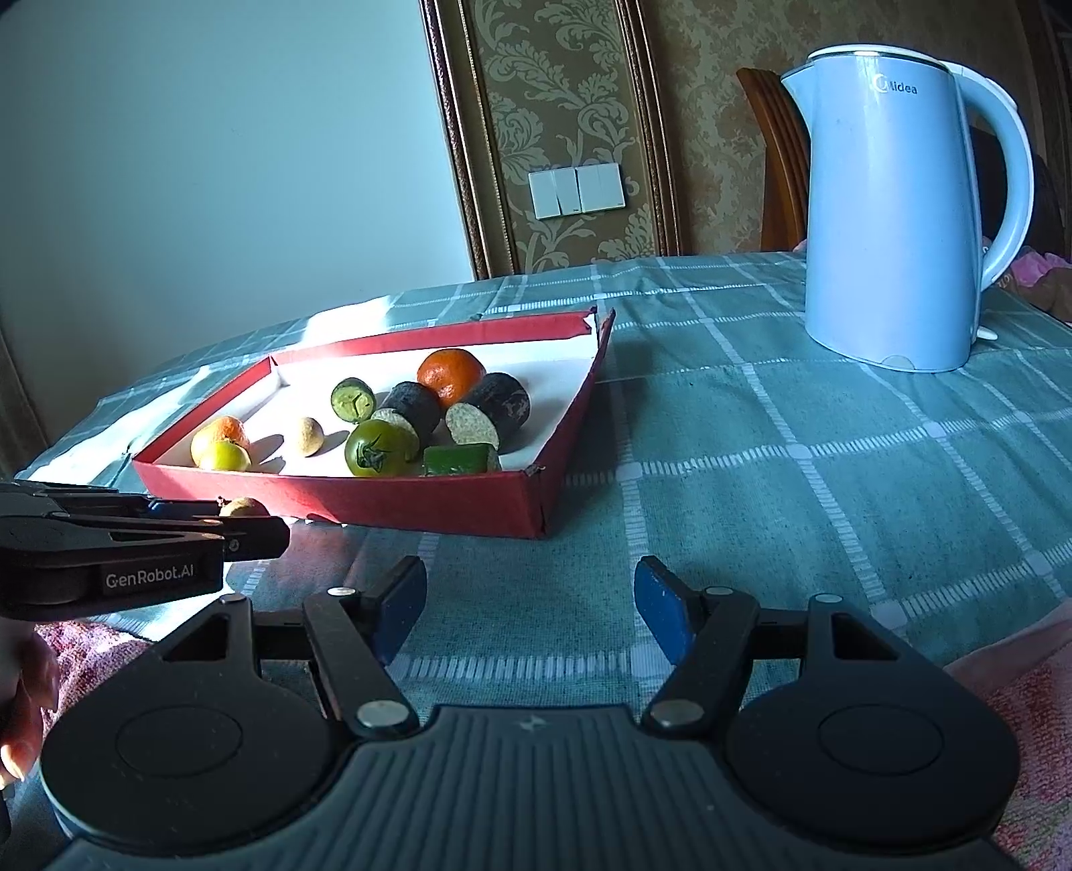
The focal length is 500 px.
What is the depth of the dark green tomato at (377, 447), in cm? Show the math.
Physical size ~ 3.5 cm
Edge pixels: (344, 447), (410, 447)
Apparent size = 410 - 344 = 66 px
Depth = focal length * physical size / apparent size = 500 * 3.5 / 66 = 26.5 cm
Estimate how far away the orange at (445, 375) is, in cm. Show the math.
Physical size ~ 3.1 cm
Edge pixels: (432, 389), (469, 352)
Apparent size = sqrt((469 - 432)**2 + (389 - 352)**2) = 52 px
Depth = focal length * physical size / apparent size = 500 * 3.1 / 52 = 29.8 cm
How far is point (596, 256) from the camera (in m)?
0.90
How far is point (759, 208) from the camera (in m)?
0.95
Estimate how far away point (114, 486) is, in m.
0.34
